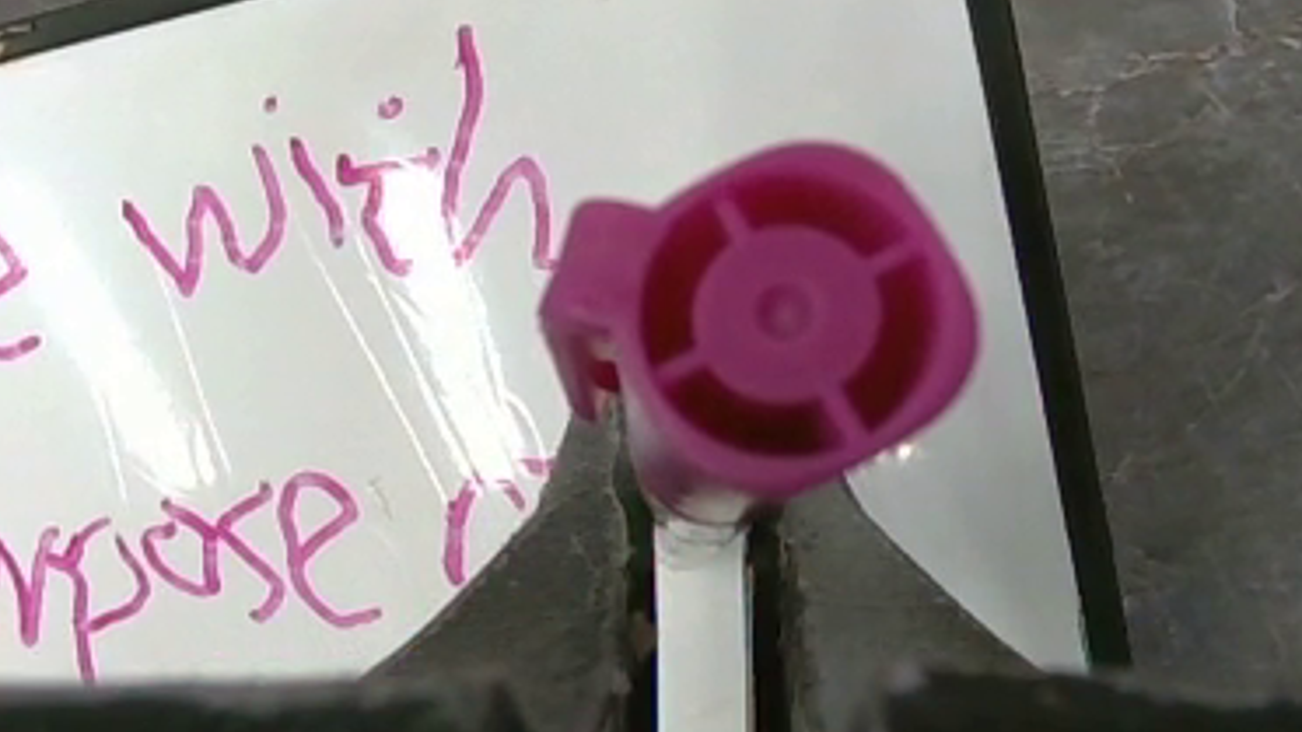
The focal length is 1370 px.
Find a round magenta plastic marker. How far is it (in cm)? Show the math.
Location: (778, 320)
Endpoints: (703, 184), (827, 482)
Apparent size = √((827 − 703)² + (482 − 184)²) = 323 px
True size ≈ 1.5 cm
Depth = focal length × true size / apparent size = 1370 × 1.5 / 323 = 6.4 cm
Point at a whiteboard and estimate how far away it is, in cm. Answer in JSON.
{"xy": [85, 344], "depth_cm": 21.9}
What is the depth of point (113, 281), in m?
0.21
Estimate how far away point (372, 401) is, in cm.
21.0
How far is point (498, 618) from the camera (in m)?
0.09
